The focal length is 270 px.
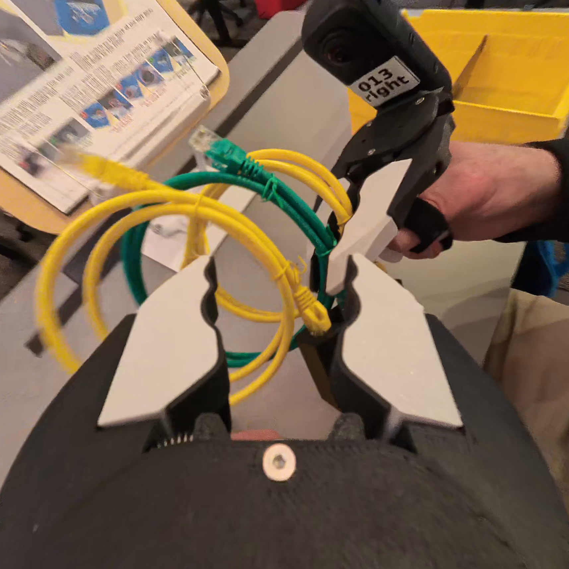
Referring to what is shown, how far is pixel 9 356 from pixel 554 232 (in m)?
0.762

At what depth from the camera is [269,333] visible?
1.250 feet

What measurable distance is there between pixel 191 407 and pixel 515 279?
40.54 inches

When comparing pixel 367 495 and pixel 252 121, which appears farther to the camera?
pixel 252 121

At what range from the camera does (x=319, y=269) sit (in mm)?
179

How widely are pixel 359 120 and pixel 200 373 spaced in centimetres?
51.8

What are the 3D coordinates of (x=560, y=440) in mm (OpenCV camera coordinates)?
(280, 158, 279)

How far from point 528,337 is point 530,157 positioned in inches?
9.79

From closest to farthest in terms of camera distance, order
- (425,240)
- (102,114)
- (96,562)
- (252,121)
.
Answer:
(96,562), (425,240), (102,114), (252,121)

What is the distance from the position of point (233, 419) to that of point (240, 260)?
0.234 metres

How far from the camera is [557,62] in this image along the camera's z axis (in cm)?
40.3

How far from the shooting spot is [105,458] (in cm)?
5.4

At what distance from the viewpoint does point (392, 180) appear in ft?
0.519

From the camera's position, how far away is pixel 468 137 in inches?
15.00

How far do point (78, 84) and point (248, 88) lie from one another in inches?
17.82

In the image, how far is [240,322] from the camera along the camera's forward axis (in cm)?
39.7

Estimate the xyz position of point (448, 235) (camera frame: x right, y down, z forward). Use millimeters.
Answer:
(120, -36, 197)

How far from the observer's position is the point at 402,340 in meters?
0.079

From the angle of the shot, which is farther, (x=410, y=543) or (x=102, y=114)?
(x=102, y=114)

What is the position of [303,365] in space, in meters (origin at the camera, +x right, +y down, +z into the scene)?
(0.025, 0.105, 0.352)

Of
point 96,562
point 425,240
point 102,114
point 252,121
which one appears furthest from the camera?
point 252,121

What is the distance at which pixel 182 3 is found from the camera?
2.860m

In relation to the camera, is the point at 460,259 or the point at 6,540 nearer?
the point at 6,540
